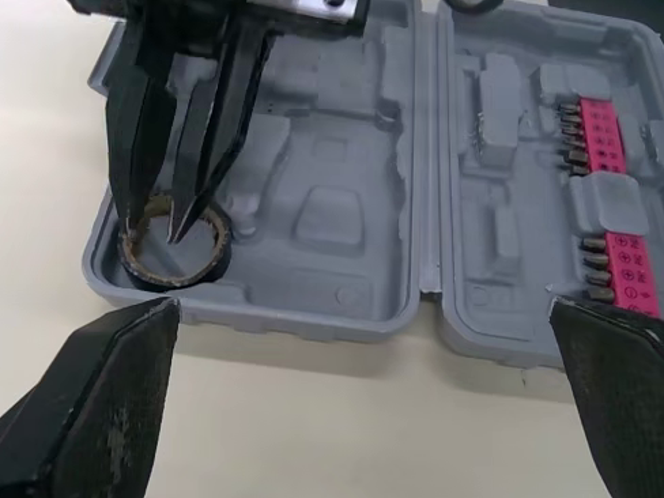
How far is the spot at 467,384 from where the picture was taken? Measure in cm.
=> 19.7cm
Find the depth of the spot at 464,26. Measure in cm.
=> 28.4cm
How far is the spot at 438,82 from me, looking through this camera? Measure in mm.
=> 252mm
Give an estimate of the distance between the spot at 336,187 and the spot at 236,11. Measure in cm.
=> 8.8cm
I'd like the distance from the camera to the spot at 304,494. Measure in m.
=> 0.173m
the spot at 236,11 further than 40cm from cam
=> No
